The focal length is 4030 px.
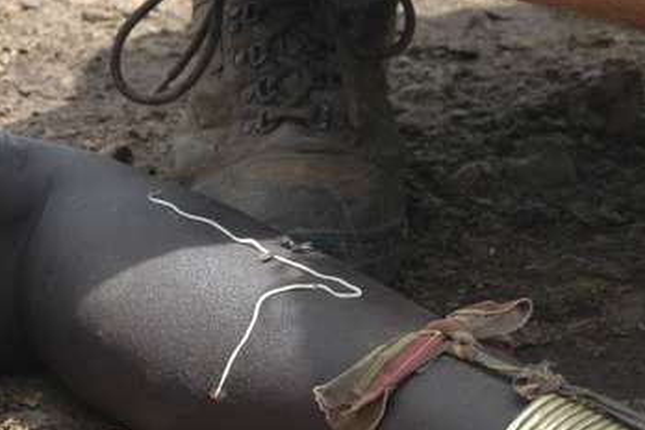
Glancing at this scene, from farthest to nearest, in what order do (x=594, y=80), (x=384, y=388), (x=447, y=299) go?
(x=594, y=80) → (x=447, y=299) → (x=384, y=388)

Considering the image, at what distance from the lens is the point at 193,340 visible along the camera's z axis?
3778 mm

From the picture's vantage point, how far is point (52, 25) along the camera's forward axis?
5810mm

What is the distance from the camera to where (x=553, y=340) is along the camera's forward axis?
4.29 meters

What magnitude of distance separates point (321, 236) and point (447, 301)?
0.56 feet

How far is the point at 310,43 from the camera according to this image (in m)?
4.70

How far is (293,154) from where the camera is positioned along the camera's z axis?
180 inches

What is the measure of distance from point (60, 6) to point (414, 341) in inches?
93.2

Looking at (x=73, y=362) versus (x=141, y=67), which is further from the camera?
(x=141, y=67)

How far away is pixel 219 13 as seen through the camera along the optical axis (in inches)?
187

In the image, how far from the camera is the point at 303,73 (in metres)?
4.69

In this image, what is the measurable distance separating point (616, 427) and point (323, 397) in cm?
28

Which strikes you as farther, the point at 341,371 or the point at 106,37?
the point at 106,37

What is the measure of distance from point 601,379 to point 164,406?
56cm

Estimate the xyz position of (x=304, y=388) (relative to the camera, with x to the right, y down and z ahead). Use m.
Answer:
(-0.02, 0.16, 3.66)

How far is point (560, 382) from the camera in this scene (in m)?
3.56

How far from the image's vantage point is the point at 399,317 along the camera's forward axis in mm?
3752

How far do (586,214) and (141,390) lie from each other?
112 cm

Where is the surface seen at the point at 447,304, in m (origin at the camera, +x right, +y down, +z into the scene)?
(0.14, 0.10, 4.47)

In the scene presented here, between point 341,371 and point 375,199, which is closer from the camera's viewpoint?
point 341,371

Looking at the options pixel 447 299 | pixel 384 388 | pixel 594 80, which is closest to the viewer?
pixel 384 388

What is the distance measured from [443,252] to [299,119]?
9.0 inches

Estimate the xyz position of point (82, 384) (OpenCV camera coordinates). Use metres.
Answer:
(-0.23, 0.17, 3.94)
